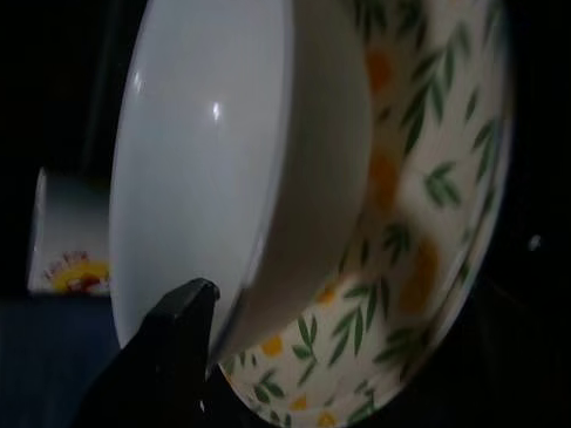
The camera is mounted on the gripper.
How far apart are point (382, 85) and the flowered plate at (436, 185) in real space, point to point? In centimetres, please.
Somewhere around 4 cm.
Which lies at the greater depth: point (320, 421) or point (43, 235)?
It's point (43, 235).
From where this photo was taken, how far away is the flowered plate at (436, 185)? In centimetres, please.
It's 12 cm away.
In this image, is point (201, 65) over 8.4 cm away from the camera? (yes/no)
yes
Which of these is closer to the viewer: point (95, 138) or point (264, 283)?
The nearer one is point (264, 283).
I'd like the distance from the camera to point (382, 85). In centimetres, please.
About 14 cm.
Does point (111, 66) fall at a range of less than 20 cm from the camera? (yes/no)
no
Report the point-to-point distance between point (95, 138) and point (111, 66). In centimetres, please.
6 cm or so.
